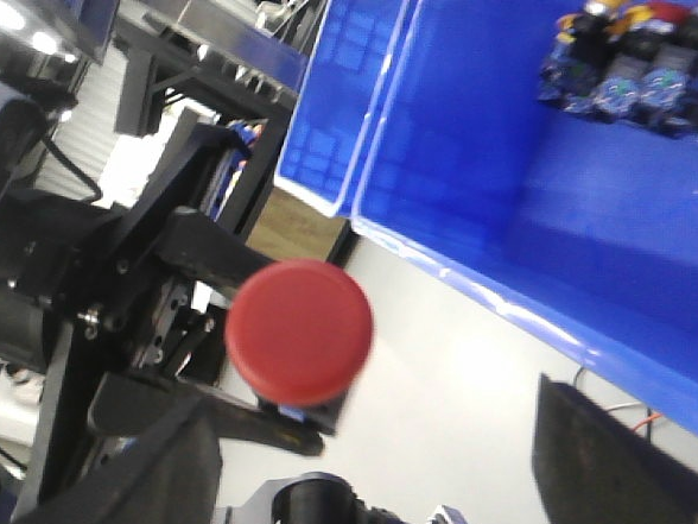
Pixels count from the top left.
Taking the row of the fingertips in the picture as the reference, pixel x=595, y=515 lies below it.
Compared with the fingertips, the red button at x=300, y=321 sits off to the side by 1.9 centimeters left.
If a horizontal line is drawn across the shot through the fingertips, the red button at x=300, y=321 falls above it.
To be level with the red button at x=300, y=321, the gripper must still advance 3.7 centimeters.
